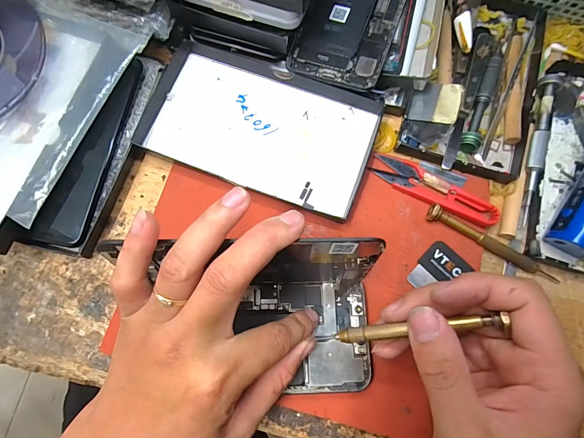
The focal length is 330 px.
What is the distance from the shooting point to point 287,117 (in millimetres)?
276

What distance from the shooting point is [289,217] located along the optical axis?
0.571 ft

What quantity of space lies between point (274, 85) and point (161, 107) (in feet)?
0.32

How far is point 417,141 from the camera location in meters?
0.28

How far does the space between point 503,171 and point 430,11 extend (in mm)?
153

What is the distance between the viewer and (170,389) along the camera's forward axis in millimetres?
159

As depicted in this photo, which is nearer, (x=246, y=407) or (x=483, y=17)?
(x=246, y=407)

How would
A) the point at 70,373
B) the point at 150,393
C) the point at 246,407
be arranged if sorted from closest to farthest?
1. the point at 150,393
2. the point at 246,407
3. the point at 70,373

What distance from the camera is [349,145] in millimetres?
270

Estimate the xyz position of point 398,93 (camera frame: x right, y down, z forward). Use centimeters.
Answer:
(9.1, -10.8, 28.3)

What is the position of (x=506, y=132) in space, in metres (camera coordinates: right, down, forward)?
(0.176, -0.072, 0.271)

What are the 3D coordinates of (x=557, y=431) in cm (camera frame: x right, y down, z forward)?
(11.9, 9.5, 14.8)

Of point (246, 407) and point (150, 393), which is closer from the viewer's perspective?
point (150, 393)

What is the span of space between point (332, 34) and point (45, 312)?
0.31 meters

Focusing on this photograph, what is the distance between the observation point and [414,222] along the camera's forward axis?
0.851ft

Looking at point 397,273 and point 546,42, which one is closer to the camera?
point 397,273

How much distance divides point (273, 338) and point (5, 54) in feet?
0.91

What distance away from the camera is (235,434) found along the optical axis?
18.4 centimetres

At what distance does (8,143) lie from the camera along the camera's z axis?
9.62 inches

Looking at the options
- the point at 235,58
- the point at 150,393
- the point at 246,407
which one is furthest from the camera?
the point at 235,58

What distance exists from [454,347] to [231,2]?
0.27 metres

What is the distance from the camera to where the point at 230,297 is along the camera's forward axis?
156 mm

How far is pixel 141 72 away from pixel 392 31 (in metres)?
0.21
